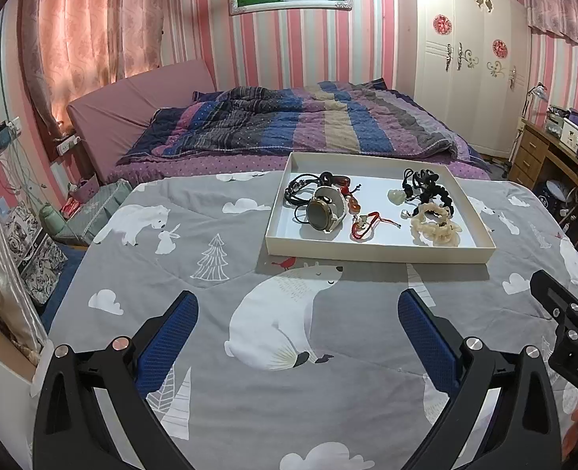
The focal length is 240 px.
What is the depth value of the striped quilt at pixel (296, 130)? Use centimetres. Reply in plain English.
Its depth is about 121.8 centimeters.
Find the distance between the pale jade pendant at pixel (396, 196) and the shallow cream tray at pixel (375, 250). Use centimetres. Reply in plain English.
Estimated: 15.5 centimeters.
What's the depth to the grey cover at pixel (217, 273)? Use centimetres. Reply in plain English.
30.2 centimeters from the camera.
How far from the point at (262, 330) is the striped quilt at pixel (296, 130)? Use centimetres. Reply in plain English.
The distance is about 117.7 centimeters.
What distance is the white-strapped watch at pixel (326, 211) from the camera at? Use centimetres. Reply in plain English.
Maybe 32.3 centimeters.
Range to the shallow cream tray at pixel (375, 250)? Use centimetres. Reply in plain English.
That's 28.5 centimeters.
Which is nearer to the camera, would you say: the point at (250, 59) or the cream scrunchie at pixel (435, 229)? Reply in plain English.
The cream scrunchie at pixel (435, 229) is closer.
